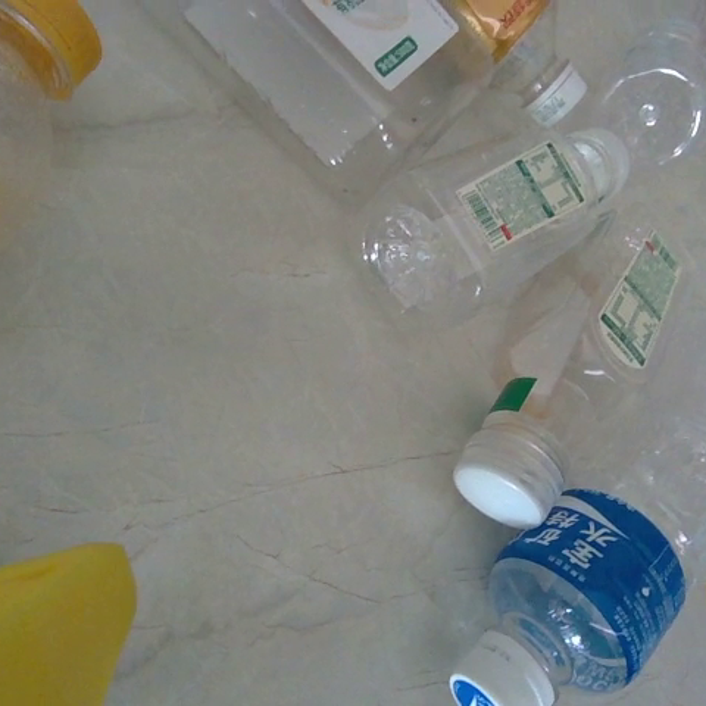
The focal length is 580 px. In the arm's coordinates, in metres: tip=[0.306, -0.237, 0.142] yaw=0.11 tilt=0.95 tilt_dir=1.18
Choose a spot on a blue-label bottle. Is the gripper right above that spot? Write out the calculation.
Blue-label bottle: pixel (602, 589)
Spot straight below the gripper: (210, 567)
Gap right in the image ~ 0.115 m
Gap up in the image ~ -0.008 m
Image right, in the arm's axes = (cos(yaw), sin(yaw)) = (cos(0.11), sin(0.11)) = (0.994, 0.110)
Image up, in the arm's axes = (-sin(yaw), cos(yaw)) = (-0.110, 0.994)
Move = gap right * image right + gap up * image up = 0.115 * (0.994, 0.110) + (-0.008) * (-0.110, 0.994) = (0.115, 0.005) m
Goal = tip + move = (0.306, -0.237) + (0.115, 0.005) = (0.421, -0.232) m
Length of the move = sqrt(0.115**2 + 0.005**2) = 0.115 m
Lined up (within 0.02 m)? 0.115 >= 0.02, so no
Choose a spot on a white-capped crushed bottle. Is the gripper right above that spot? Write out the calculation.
White-capped crushed bottle: pixel (512, 477)
Spot straight below the gripper: (210, 567)
Gap right in the image ~ 0.092 m
Gap up in the image ~ 0.031 m
Image right, in the arm's axes = (cos(yaw), sin(yaw)) = (cos(0.11), sin(0.11)) = (0.994, 0.110)
Image up, in the arm's axes = (-sin(yaw), cos(yaw)) = (-0.110, 0.994)
Move = gap right * image right + gap up * image up = 0.092 * (0.994, 0.110) + 0.031 * (-0.110, 0.994) = (0.088, 0.041) m
Goal = tip + move = (0.306, -0.237) + (0.088, 0.041) = (0.394, -0.196) m
Length of the move = sqrt(0.088**2 + 0.041**2) = 0.097 m
Lined up (within 0.02 m)? 0.097 >= 0.02, so no
